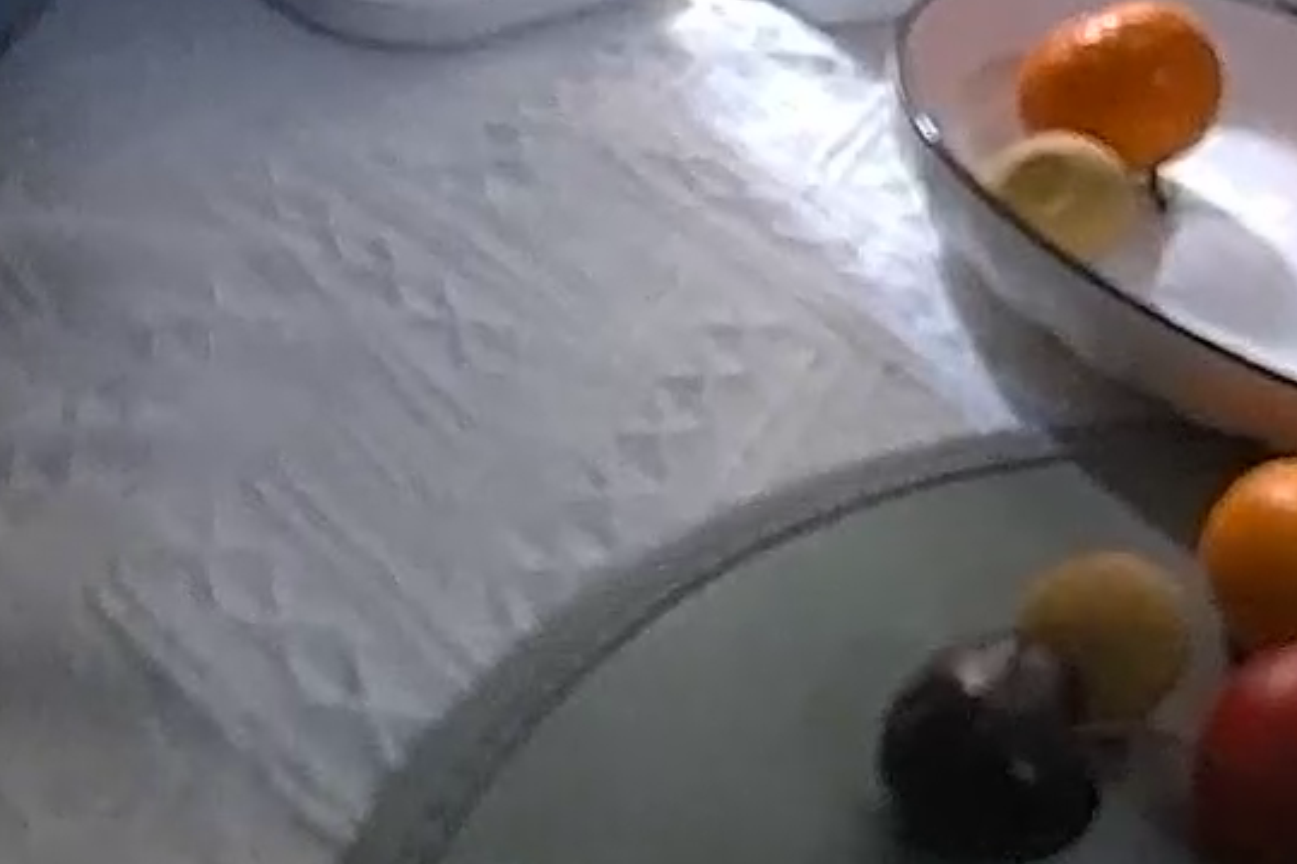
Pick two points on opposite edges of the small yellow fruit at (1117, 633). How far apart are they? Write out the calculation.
Actual size ≈ 2.3 cm
Endpoints: (1062, 561), (1165, 695)
Size in pixels = √((1165 - 1062)² + (695 - 561)²) = 169 px
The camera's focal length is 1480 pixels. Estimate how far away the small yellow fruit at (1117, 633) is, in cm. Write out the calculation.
Depth = focal length · actual size / size in pixels = 1480 · 2.3 / 169 = 20.1 cm
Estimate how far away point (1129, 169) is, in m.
0.297
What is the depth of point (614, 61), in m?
0.316
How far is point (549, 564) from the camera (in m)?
0.204
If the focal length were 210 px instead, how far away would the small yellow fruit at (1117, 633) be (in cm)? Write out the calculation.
Depth = focal length · actual size / size in pixels = 210 · 2.3 / 169 = 2.9 cm
